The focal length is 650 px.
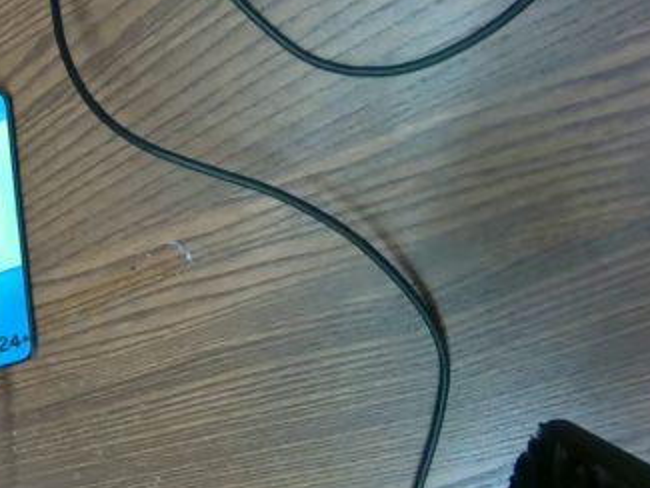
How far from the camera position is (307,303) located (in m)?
0.328

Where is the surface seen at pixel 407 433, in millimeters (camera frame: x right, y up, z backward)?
(38, -92, -332)

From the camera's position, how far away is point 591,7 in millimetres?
279

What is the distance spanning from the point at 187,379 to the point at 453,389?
0.137 m

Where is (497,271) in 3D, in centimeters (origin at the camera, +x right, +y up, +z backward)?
(7.5, -1.2, -30.8)

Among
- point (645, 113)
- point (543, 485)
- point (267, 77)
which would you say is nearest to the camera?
point (543, 485)

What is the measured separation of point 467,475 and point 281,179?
0.551 feet

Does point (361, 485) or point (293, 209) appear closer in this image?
point (293, 209)

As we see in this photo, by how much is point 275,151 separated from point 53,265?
0.482ft

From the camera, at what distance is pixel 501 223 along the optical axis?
30.3 centimetres

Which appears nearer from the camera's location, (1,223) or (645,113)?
(645,113)

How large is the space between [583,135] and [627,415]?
0.124 metres

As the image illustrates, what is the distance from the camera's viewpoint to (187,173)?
326mm

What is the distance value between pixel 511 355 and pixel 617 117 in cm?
11.2

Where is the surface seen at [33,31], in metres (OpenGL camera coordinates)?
(-0.157, 0.115, -0.326)

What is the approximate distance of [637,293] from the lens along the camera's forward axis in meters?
0.299

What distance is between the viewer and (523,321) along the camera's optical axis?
1.018 ft

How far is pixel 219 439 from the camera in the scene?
1.161 ft

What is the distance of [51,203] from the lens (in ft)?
1.130

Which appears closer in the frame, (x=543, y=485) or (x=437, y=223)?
(x=543, y=485)

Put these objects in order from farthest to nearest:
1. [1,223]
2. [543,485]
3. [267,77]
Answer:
1. [1,223]
2. [267,77]
3. [543,485]

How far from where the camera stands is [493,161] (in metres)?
0.299

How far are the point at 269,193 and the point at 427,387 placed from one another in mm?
120
